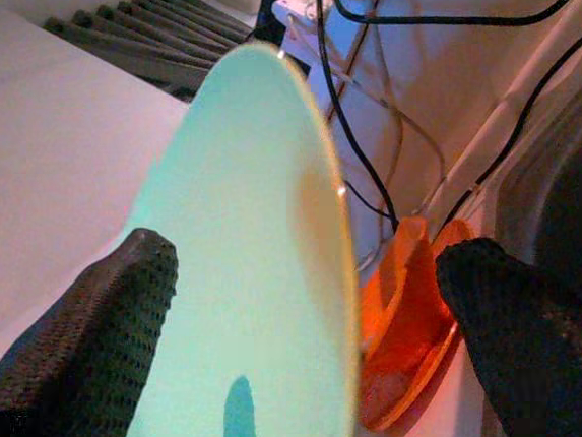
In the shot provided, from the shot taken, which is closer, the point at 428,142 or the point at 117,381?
the point at 117,381

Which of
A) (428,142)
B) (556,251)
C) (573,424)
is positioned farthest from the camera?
(428,142)

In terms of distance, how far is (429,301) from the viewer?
1.179 feet

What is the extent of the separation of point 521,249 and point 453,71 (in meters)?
0.215

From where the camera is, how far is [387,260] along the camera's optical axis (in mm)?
485

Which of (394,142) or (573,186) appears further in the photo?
(394,142)

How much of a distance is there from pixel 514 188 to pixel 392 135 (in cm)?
16.0

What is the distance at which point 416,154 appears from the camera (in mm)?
506

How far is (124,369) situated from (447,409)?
27.1 centimetres

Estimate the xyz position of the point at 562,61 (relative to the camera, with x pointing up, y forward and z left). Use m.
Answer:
(0.147, 0.383, -0.253)

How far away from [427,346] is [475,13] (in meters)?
0.317

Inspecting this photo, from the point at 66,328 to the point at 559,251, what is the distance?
1.110ft

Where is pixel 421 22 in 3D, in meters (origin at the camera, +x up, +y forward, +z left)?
(0.166, 0.347, -0.110)

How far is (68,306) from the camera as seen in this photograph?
6.7 centimetres

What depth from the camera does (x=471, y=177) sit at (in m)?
0.484

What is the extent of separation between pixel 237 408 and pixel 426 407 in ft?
0.787

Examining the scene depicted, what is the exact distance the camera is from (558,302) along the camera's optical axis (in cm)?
7.2

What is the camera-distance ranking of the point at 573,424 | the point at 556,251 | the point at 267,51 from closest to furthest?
1. the point at 573,424
2. the point at 267,51
3. the point at 556,251

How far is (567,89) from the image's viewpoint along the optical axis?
0.373 metres

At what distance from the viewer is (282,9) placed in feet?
1.534

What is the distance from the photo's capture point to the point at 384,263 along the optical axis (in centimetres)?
49.0

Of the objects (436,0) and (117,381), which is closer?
(117,381)

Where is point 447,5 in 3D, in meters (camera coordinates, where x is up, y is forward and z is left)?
(0.207, 0.398, -0.152)
